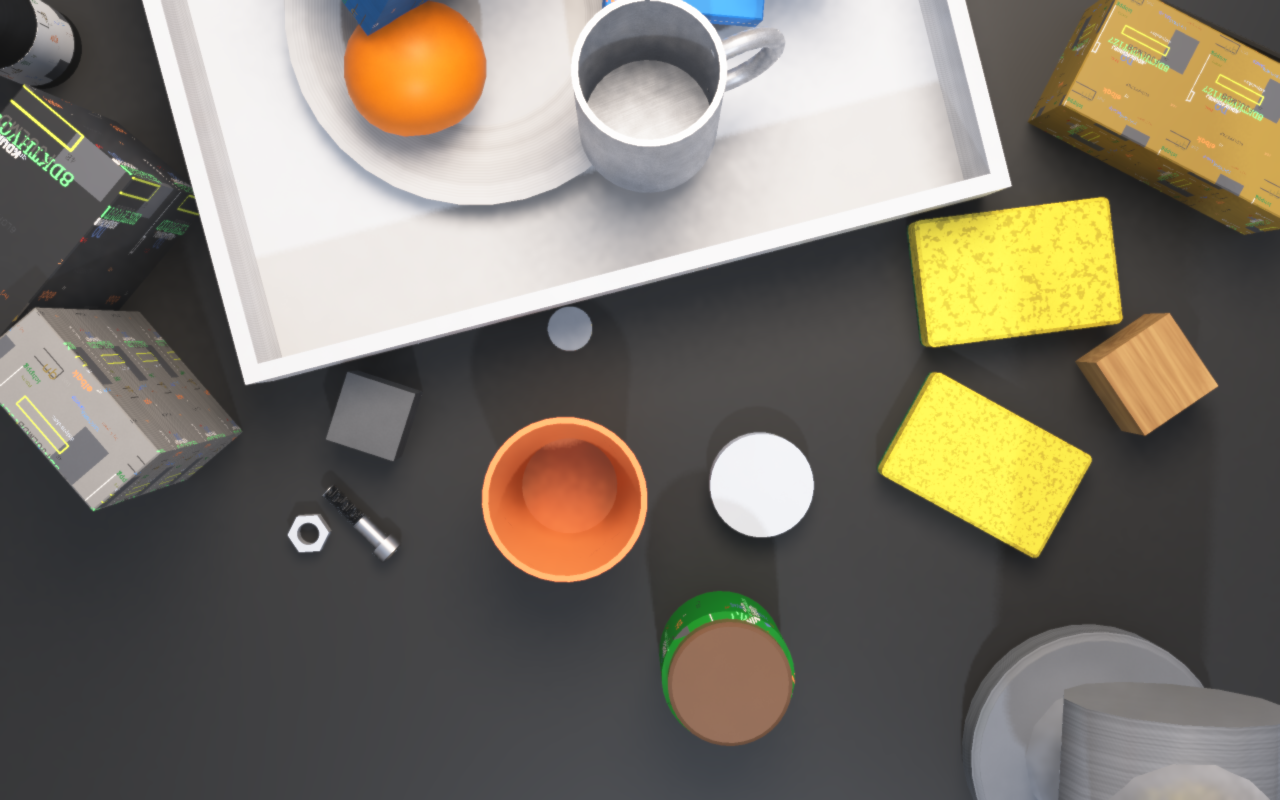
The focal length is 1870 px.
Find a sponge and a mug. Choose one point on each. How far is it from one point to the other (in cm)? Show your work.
Sponge: pixel (1014, 272), depth ≈ 98.7 cm
Mug: pixel (658, 89), depth ≈ 98.7 cm
Offset in the image plane ≈ 21.2 cm
Depth offset = 98.7 − 98.7 = 0.0 cm
Total distance = √(offset in the image plane² + depth offset²) = √(21.2² + 0.0²) = 21.2 cm
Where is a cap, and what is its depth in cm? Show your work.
Pixel: (761, 484)
Edges: (761, 432), (761, 536)
Span in pixels = 536 − 432 = 104 px
Actual span ≈ 5.6 cm
Depth = focal length × actual span / span in pixels = 1870 × 5.6 / 104 = 100.7 cm
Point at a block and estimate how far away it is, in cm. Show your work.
Pixel: (1146, 373)
Edges: (1103, 403), (1189, 344)
Span in pixels = √((1189 − 1103)² + (403 − 344)²) = 104 px
Actual span ≈ 5.5 cm
Depth = focal length × actual span / span in pixels = 1870 × 5.5 / 104 = 98.9 cm
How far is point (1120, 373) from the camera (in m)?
0.98
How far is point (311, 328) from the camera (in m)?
1.01
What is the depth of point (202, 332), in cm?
101.8
